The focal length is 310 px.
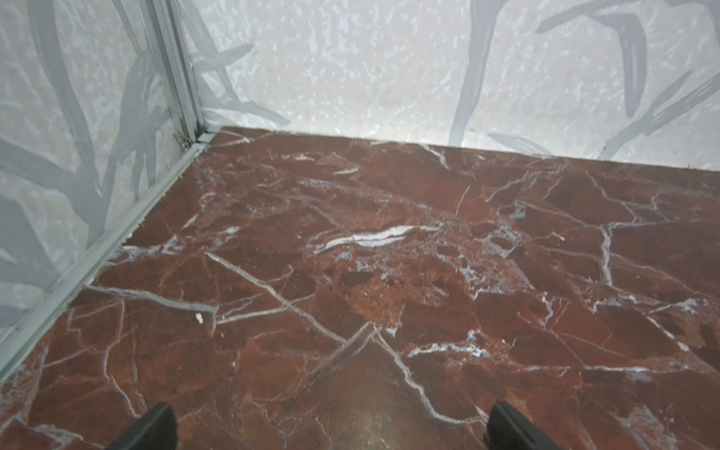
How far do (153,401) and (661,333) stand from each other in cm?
34.8

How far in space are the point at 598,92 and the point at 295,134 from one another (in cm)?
38.8

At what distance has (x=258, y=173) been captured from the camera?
35.5 cm

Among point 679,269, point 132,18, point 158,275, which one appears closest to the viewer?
point 158,275

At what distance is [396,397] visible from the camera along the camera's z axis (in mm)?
189

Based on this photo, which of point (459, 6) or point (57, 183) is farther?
point (459, 6)

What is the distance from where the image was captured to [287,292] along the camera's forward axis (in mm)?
238

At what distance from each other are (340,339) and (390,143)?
0.284 m

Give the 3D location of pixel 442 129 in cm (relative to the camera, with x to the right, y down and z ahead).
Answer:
(11.4, -12.5, 46.6)

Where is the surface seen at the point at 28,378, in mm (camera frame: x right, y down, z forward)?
(-204, 88, 171)

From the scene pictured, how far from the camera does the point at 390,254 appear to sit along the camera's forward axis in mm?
280

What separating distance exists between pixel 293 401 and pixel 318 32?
0.392 m

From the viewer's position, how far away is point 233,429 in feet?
0.544

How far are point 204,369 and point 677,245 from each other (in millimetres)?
422

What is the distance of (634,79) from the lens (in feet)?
1.387

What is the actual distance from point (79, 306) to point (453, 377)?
0.875 feet

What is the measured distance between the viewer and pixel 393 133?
0.470m

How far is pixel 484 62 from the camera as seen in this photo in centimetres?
41.7

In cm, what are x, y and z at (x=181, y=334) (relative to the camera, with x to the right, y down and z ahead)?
(-12.3, 7.1, 20.3)

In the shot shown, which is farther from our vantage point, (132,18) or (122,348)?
(132,18)

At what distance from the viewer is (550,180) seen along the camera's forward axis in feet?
1.286

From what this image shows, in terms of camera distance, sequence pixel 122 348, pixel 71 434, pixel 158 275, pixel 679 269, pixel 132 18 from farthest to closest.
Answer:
pixel 132 18, pixel 679 269, pixel 158 275, pixel 122 348, pixel 71 434

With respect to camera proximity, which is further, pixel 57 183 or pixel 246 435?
pixel 57 183
